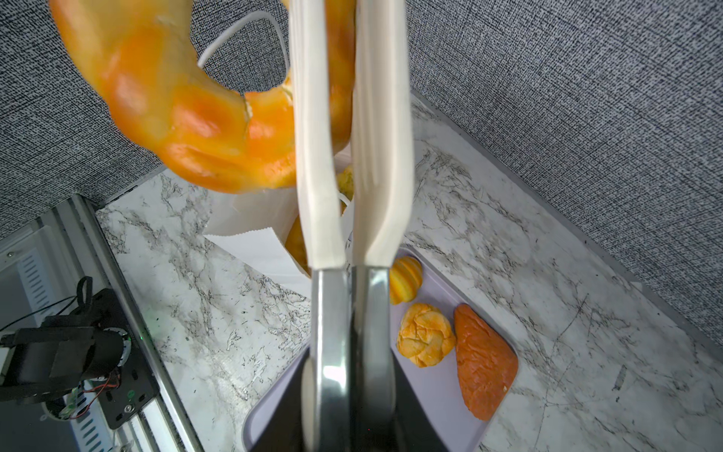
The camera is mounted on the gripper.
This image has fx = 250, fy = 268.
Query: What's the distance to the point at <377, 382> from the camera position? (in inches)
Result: Roughly 2.4 inches
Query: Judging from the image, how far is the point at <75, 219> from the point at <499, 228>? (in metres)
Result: Roughly 0.834 metres
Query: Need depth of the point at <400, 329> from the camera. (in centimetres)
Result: Roughly 39.9 centimetres
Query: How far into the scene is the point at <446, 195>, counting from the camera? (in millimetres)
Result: Roughly 521 millimetres
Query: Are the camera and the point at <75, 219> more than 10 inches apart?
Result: Yes
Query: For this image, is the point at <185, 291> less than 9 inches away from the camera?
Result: No
